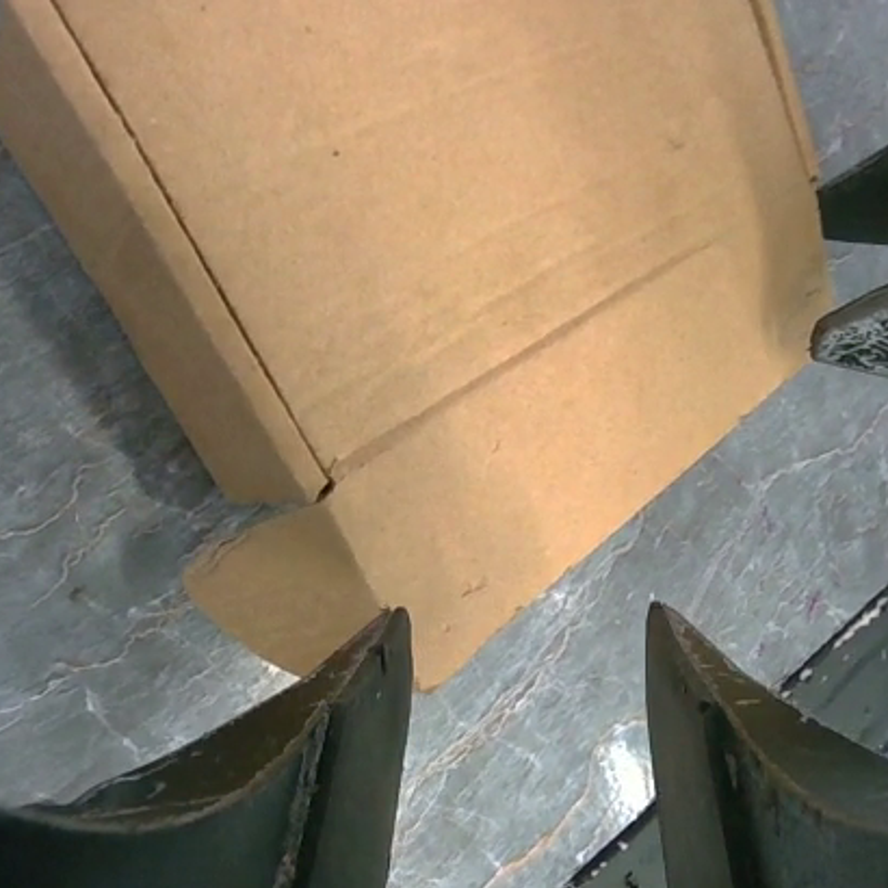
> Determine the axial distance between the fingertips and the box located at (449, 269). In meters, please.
Roughly 0.067 meters
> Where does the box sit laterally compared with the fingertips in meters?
0.015 meters to the left
